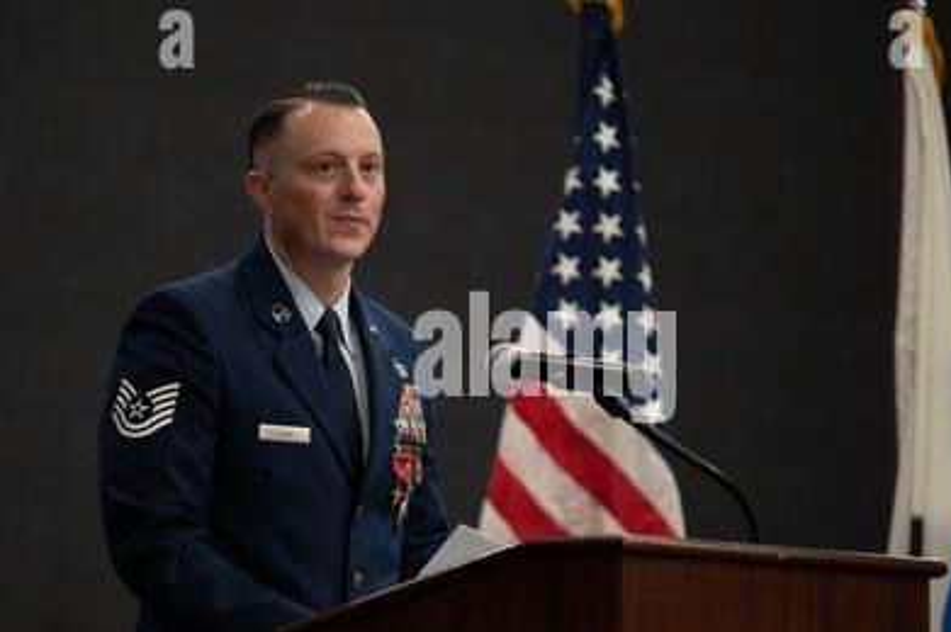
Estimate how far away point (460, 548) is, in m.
5.062
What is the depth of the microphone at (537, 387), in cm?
517.2
